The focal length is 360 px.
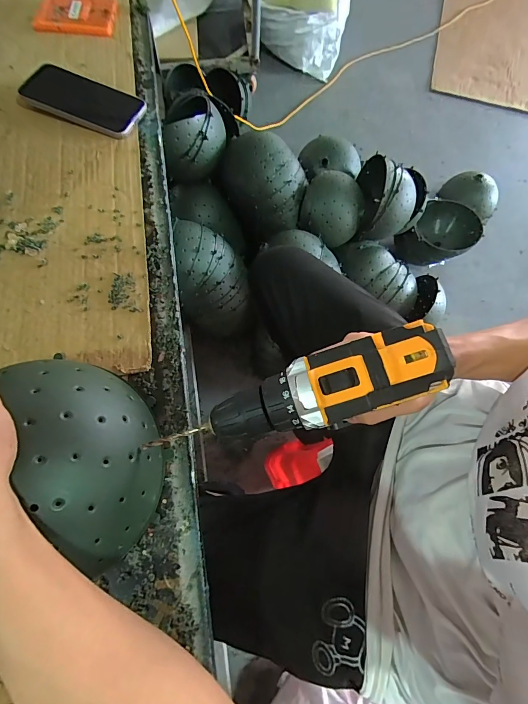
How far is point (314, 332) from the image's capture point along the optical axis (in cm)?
54.3

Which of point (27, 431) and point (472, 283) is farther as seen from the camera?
point (472, 283)

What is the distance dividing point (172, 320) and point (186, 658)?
300 millimetres

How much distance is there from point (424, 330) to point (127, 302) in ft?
1.043

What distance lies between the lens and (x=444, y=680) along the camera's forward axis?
0.320 m

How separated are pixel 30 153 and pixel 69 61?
0.205 meters

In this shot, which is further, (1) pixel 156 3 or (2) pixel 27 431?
(1) pixel 156 3

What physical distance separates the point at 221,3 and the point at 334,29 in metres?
0.743

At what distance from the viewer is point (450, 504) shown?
357 mm

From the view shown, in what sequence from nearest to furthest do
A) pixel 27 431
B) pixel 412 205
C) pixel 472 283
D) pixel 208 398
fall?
pixel 27 431 → pixel 412 205 → pixel 208 398 → pixel 472 283

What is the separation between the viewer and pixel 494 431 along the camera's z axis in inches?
13.41

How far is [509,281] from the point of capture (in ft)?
4.362

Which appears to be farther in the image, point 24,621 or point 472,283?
point 472,283

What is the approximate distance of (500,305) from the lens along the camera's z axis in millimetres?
1289

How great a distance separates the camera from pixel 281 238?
0.933 metres

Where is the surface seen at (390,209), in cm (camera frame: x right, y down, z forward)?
(33.9, -38.0, 95.5)

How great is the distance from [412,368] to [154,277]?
31.4 cm

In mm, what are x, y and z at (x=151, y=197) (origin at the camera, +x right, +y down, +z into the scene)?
(-150, -206, 478)

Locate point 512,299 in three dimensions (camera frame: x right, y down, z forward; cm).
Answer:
(90.5, -18.9, 130.0)

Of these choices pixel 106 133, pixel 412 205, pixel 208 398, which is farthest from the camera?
pixel 208 398

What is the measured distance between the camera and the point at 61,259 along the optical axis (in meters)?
0.433

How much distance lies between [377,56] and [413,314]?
1.497 m

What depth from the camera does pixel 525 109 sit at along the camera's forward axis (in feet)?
5.525
